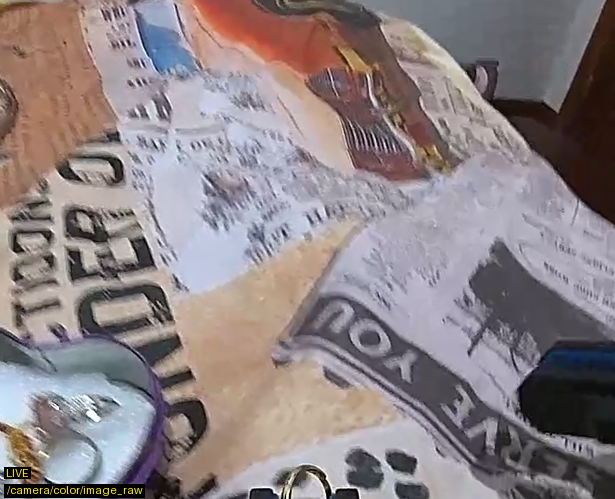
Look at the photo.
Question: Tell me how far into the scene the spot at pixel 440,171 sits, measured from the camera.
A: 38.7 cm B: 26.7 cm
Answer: A

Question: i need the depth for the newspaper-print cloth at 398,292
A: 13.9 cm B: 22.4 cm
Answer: B

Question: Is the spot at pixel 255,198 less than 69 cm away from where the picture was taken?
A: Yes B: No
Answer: A

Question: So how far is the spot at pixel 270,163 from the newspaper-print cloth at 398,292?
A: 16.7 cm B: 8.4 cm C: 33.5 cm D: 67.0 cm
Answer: A

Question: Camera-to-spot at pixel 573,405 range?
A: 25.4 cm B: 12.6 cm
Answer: B

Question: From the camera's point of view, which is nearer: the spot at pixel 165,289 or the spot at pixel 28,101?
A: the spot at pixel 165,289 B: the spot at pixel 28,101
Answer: A

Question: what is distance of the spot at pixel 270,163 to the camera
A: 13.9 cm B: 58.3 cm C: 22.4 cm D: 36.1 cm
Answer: D

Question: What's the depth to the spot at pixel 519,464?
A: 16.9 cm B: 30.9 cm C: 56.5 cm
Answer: A

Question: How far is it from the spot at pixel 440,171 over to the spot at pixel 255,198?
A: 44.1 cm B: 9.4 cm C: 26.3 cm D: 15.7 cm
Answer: D

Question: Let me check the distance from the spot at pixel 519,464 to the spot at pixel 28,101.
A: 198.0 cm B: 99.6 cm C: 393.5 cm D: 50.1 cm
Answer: D

